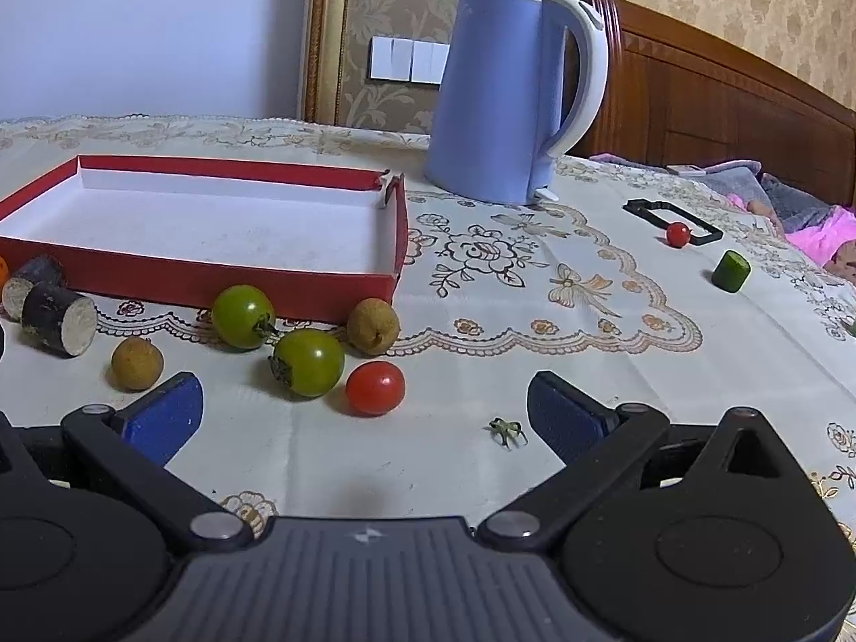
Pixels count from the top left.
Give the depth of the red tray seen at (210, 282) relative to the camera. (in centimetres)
28.0 cm
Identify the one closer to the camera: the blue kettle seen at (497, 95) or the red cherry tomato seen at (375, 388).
The red cherry tomato
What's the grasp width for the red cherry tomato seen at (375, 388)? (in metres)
0.028 m
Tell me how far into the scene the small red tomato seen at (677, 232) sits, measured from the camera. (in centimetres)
45.9 cm
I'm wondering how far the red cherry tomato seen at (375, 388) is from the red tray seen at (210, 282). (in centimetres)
11.8 cm
